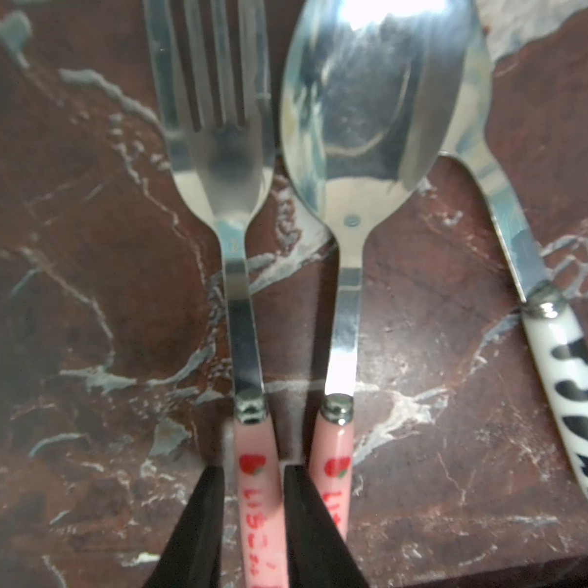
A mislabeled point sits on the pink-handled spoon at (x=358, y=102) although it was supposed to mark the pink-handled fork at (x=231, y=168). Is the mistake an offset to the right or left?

Right

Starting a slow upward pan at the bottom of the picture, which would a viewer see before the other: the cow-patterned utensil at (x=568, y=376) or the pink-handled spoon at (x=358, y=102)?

The cow-patterned utensil

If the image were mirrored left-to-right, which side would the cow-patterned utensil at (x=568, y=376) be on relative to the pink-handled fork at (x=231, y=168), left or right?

Left

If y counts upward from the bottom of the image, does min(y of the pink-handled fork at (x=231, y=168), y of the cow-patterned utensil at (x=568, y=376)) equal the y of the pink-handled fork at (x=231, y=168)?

No

